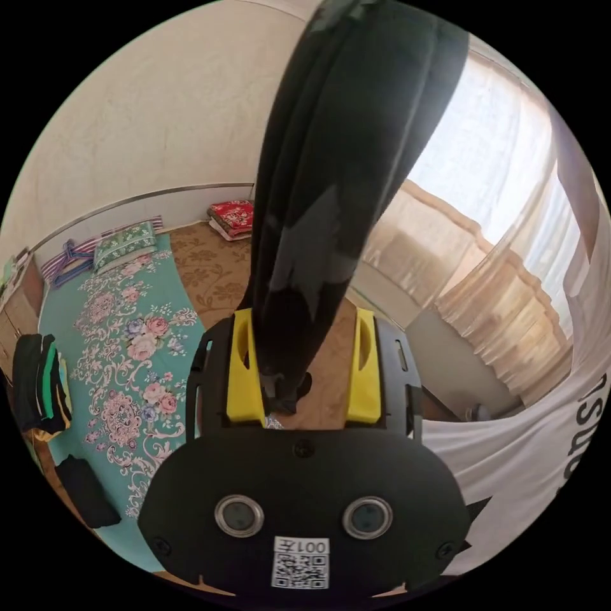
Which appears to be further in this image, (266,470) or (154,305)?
(154,305)

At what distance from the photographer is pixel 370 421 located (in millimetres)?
60

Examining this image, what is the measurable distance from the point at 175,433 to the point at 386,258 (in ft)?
4.114

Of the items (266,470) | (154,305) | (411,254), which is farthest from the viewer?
(411,254)

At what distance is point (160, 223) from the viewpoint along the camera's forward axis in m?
0.937

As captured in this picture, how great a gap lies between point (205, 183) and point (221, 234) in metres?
0.469

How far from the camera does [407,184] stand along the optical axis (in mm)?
730

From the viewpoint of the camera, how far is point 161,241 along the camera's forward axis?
0.909 m

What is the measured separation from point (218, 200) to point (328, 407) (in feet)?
5.347

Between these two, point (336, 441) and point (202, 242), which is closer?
point (336, 441)

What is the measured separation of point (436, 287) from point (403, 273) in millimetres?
215

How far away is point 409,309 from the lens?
102.3 cm

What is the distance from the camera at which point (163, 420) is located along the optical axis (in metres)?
0.379

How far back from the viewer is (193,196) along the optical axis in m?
1.023

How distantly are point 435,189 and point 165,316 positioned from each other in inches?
55.90

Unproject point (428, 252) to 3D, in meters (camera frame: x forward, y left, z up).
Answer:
(0.821, -0.652, 0.320)

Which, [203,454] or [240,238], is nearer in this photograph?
[203,454]

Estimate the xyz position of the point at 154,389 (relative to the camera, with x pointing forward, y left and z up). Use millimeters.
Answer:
(427, 506, -256)

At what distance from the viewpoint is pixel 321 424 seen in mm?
568

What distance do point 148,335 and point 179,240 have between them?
0.770 m

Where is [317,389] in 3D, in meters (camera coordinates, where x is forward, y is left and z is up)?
(0.668, -0.035, -0.303)

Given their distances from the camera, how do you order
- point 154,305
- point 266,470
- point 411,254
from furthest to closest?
point 411,254, point 154,305, point 266,470

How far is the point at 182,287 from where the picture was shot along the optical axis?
29.34 inches
